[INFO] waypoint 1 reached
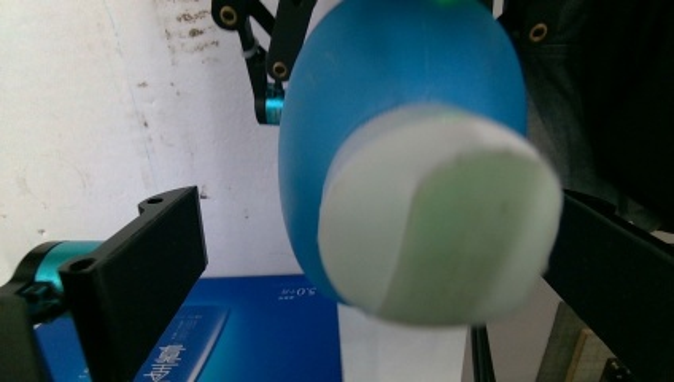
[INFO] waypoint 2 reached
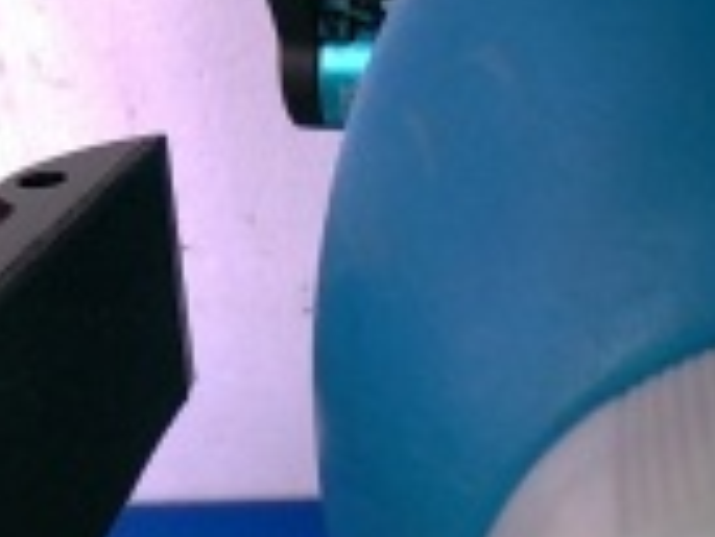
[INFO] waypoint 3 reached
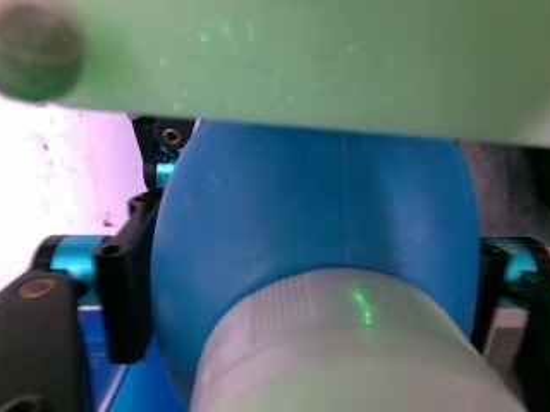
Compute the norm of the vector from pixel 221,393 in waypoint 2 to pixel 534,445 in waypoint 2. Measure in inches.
10.9 inches

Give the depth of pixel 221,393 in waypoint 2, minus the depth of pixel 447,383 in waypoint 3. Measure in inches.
11.5 inches

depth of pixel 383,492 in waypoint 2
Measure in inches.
3.0 inches

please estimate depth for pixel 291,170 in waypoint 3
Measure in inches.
2.7 inches

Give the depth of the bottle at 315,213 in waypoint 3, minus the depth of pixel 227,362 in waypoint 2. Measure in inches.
-10.5 inches

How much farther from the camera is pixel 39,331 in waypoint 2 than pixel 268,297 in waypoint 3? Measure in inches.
1.2 inches

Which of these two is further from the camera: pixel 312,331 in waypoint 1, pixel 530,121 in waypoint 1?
pixel 530,121 in waypoint 1

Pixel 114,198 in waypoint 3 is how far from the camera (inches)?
11.3 inches

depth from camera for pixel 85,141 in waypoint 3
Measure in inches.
10.7 inches

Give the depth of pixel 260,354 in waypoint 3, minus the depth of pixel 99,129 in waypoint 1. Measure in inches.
-9.1 inches

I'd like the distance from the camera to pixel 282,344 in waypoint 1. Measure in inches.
9.9 inches

